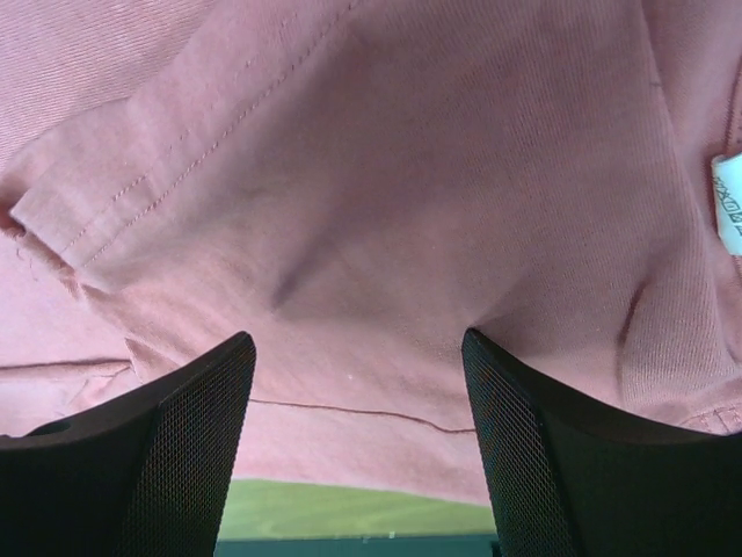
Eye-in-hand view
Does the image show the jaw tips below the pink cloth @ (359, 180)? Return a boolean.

True

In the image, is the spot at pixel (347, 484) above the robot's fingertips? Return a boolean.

False

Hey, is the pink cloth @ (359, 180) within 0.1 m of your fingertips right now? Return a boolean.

True

